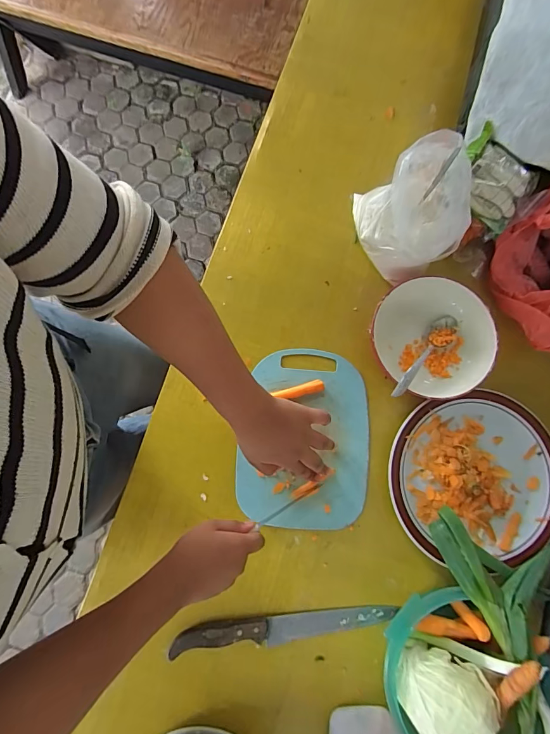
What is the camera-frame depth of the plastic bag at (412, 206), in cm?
53.1
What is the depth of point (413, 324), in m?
0.526
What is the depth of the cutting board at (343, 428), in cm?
54.9
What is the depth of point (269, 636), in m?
0.486
